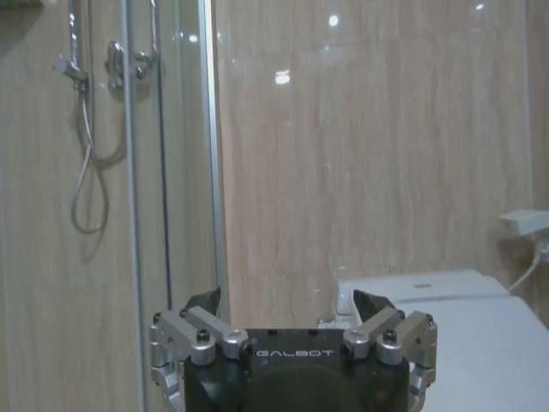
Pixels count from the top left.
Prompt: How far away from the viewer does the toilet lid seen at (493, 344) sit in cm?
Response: 55.2 cm

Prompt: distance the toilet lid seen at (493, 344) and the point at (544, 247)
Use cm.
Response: 47.3 cm

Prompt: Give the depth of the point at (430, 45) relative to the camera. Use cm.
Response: 94.6 cm

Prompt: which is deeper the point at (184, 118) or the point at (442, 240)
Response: The point at (442, 240)

